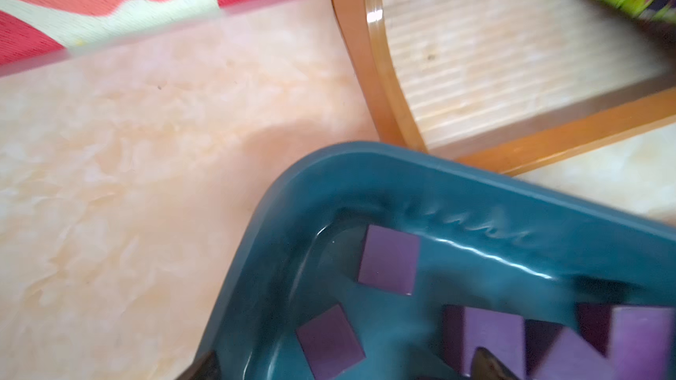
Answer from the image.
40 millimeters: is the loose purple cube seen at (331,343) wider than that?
no
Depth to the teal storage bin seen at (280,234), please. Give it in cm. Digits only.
13.4
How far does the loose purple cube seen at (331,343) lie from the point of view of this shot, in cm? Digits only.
14.5
